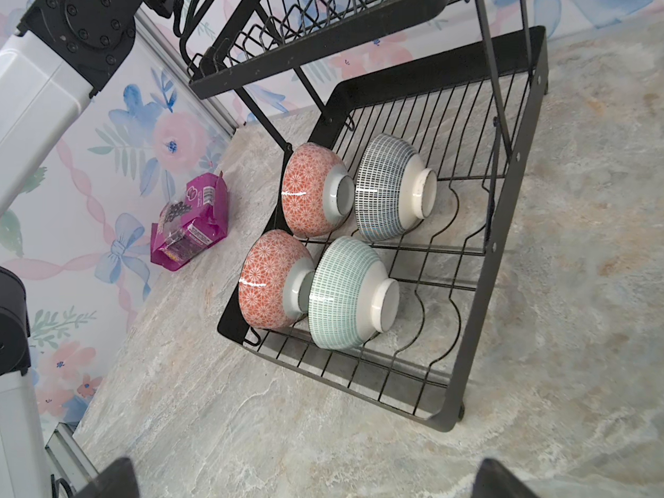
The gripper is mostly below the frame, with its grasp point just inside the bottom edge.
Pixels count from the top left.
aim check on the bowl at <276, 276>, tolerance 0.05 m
No
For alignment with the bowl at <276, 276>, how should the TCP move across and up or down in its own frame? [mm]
39 mm to the left; 88 mm down
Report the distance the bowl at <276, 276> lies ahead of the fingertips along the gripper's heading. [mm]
288 mm
